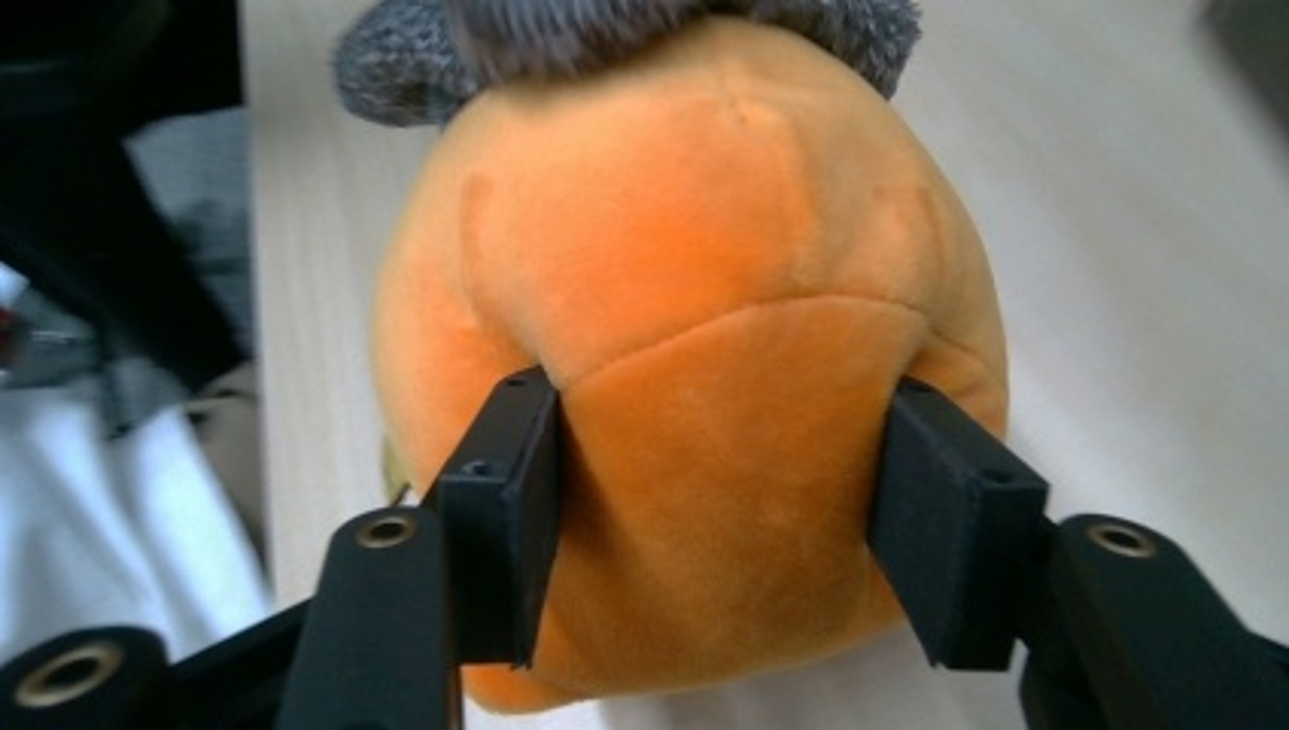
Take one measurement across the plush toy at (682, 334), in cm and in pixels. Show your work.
Physical span ≈ 8.6 cm
Edge pixels: (600, 77), (787, 662)
Span in pixels = sqrt((787 - 600)^2 + (662 - 77)^2) = 614 px
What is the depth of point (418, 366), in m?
0.102
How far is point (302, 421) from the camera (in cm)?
21.3
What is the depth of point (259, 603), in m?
0.255
